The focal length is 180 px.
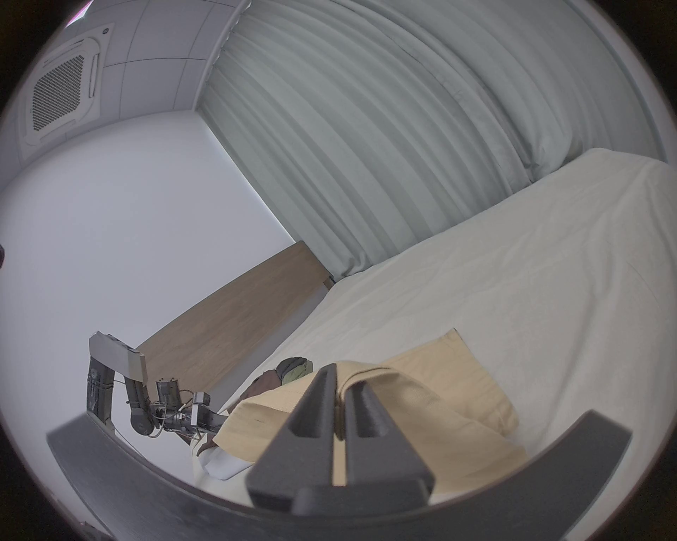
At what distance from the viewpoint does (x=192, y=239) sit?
1.005m

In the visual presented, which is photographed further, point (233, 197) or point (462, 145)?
point (233, 197)

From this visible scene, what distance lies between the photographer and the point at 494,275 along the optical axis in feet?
1.234

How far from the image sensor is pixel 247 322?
0.995m

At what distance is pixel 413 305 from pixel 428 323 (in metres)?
0.118

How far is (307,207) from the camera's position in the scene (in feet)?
4.312

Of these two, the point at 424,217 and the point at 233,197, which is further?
the point at 233,197

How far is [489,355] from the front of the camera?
9.15 inches

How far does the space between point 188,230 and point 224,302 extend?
0.569 m

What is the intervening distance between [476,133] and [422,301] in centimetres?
88.9

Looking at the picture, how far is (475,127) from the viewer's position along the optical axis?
0.615 meters

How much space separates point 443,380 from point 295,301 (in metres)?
1.111

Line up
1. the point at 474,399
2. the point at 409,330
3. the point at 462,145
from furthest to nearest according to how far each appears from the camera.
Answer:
1. the point at 462,145
2. the point at 409,330
3. the point at 474,399

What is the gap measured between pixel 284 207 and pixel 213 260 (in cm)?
67.5

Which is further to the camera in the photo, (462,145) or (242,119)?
(242,119)

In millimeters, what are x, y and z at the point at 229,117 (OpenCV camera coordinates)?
(-983, -1388, 1190)

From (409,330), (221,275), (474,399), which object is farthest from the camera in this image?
(221,275)

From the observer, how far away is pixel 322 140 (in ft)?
3.310

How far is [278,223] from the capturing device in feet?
4.989

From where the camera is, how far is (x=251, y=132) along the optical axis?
3.910 feet

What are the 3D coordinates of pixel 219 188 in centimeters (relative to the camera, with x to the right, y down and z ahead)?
(-96.7, -66.9, 125.4)

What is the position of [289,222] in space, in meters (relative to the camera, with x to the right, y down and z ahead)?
(-0.393, -0.391, 1.430)

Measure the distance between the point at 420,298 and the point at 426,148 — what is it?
2.594 ft
